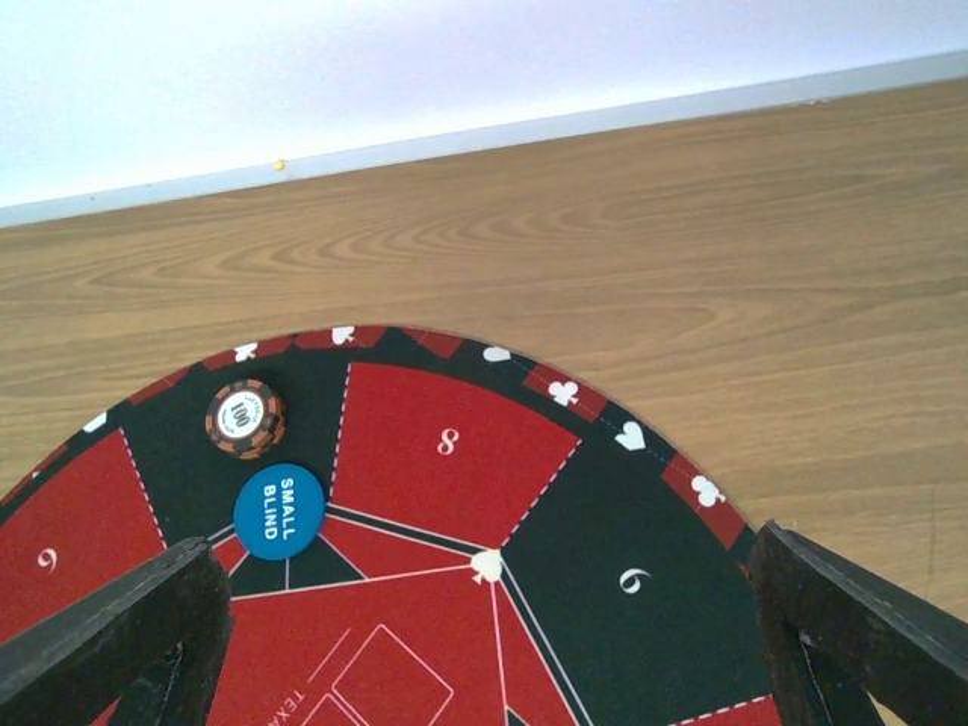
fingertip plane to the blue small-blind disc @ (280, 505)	168 millimeters
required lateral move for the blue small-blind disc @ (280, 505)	left
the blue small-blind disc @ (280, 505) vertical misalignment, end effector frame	down by 126 millimeters
